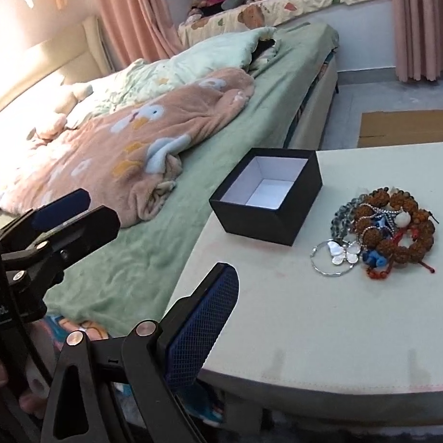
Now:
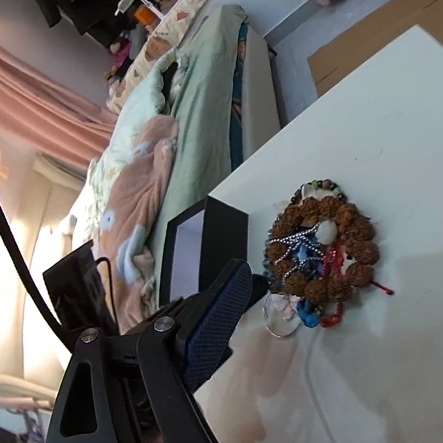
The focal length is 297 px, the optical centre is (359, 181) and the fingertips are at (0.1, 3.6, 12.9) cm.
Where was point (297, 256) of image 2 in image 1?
[378, 222]
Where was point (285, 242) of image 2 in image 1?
[374, 209]
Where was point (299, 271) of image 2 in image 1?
[378, 230]
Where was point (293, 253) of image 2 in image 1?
[376, 219]
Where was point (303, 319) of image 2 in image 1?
[367, 262]
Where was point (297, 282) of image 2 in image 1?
[376, 235]
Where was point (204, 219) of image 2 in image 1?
[304, 166]
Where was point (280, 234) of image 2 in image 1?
[372, 203]
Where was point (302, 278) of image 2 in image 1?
[379, 235]
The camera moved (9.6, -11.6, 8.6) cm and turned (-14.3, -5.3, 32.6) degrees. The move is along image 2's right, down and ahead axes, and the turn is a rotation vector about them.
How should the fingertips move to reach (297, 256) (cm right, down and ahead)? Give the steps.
Match in image 1: (378, 222)
Lens distortion: small
Corrected for the turn = (378, 222) rotated by (14.3, 5.3, -32.6) degrees = (403, 127)
Parallax in y = 127 − 256 = -129 px
Pixels from centre = 127 − 181 = -54 px
Depth = (focal length × move down − pixels from centre × move ahead) ÷ parallax = (297 × (-11.6) − (-54) × 8.6) ÷ (-129) = (-3445.2 − (-464.4)) ÷ (-129) = -2980.8 ÷ (-129) = 23.1 cm
Right of the camera ≈ -5.0 cm
Down from the camera ≈ 6.0 cm
From the fingertips = (right, down, depth) − fingertips = (-5.0, 6.0, 23.1) − (0.1, 3.6, 12.9) = (-5.1, 2.4, 10.2) cm
Would closing now pinch that exact spot? no
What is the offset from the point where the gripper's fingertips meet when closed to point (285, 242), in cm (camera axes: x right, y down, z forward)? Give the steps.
Match in image 1: (374, 209)
Lens distortion: small
Corrected for the turn = (374, 209) rotated by (14.3, 5.3, -32.6) degrees = (393, 118)
Parallax in y = 118 − 242 = -124 px
Pixels from centre = 118 − 181 = -63 px
Depth = (focal length × move down − pixels from centre × move ahead) ÷ parallax = (297 × (-11.6) − (-63) × 8.6) ÷ (-124) = (-3445.2 − (-541.8)) ÷ (-124) = -2903.4 ÷ (-124) = 23.4 cm
Right of the camera ≈ -6.0 cm
Down from the camera ≈ 4.9 cm
From the fingertips = (right, down, depth) − fingertips = (-6.0, 4.9, 23.4) − (0.1, 3.6, 12.9) = (-6.1, 1.3, 10.5) cm
Would closing now pinch that exact spot? no
